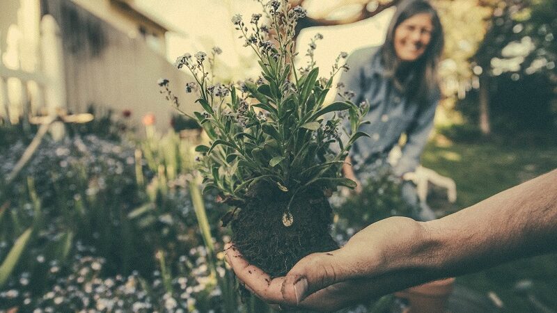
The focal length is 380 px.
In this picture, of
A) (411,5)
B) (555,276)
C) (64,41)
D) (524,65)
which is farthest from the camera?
(524,65)

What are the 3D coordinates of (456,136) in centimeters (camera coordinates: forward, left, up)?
(1377, -647, 72)

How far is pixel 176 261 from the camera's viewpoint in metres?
2.19

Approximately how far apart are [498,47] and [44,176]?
14767 millimetres

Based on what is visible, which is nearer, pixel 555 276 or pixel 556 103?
pixel 555 276

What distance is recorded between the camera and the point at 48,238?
91.9 inches

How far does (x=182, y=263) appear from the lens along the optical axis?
2.14 meters

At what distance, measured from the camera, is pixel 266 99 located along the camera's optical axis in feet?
3.15

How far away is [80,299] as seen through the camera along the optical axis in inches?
70.5

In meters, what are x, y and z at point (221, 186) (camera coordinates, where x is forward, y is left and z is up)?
(1.06, 0.16, -0.08)

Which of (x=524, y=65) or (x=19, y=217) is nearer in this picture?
(x=19, y=217)

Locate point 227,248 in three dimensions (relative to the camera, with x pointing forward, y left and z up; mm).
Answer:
(1088, 147, -265)

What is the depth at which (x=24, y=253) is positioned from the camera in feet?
6.33

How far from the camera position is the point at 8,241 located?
2.10 m

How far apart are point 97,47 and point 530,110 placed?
13347 mm

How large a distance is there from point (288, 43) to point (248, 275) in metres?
0.59

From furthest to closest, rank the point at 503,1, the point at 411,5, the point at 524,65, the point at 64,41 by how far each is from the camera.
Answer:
1. the point at 524,65
2. the point at 503,1
3. the point at 64,41
4. the point at 411,5

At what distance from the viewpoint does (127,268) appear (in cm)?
202

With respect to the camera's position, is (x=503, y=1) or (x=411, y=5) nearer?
(x=411, y=5)

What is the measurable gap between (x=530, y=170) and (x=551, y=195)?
8.95 metres

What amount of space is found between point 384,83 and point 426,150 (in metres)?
9.39

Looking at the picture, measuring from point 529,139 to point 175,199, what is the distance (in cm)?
1334

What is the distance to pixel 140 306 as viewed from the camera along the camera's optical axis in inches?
63.8
